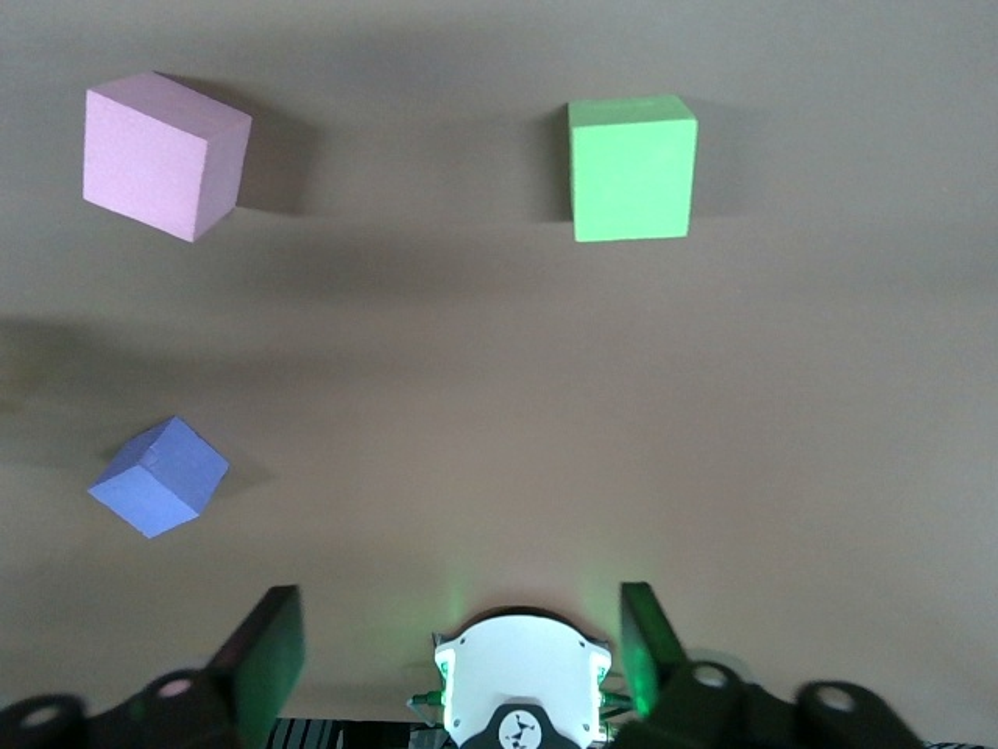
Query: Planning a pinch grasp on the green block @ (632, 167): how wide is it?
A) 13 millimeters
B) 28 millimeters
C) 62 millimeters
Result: C
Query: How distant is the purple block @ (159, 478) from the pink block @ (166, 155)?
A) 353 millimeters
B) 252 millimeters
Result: B
